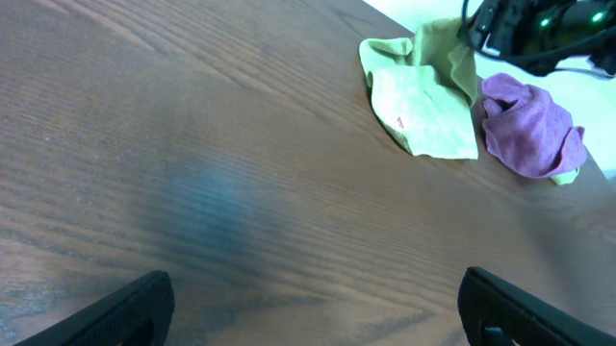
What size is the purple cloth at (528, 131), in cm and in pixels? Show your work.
Real size ≈ 22.0 cm
Edge pixels: (483, 88), (569, 170)
Size in the image = √((569 − 483)² + (170 − 88)²) = 119 px
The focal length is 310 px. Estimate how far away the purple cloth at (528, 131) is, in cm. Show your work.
Distance from the camera = focal length × real size / size in the image = 310 × 22.0 / 119 = 57.3 cm
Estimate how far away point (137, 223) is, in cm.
19.2
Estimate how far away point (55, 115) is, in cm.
19.7
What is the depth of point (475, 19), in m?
0.381
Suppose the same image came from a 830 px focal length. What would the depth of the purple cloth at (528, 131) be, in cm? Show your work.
Distance from the camera = focal length × real size / size in the image = 830 × 22.0 / 119 = 153.4 cm
